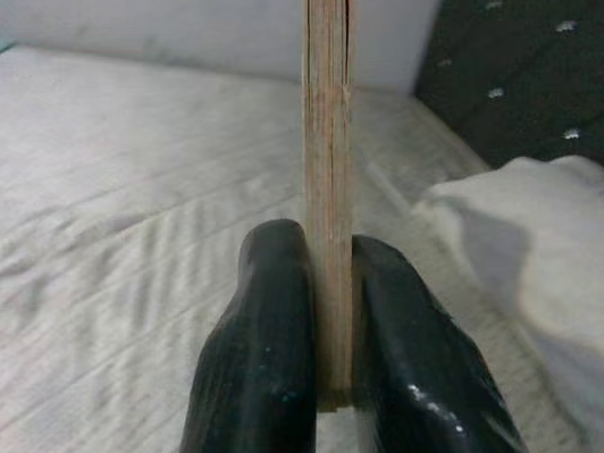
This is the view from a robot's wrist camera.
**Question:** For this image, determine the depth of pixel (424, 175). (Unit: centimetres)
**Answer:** 108.6 centimetres.

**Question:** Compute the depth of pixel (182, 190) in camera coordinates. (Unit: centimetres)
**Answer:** 81.7 centimetres.

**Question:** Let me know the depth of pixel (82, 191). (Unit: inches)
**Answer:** 29.7 inches.

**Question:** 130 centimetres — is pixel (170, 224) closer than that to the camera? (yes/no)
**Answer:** Yes.

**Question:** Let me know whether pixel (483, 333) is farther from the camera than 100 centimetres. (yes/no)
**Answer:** No.

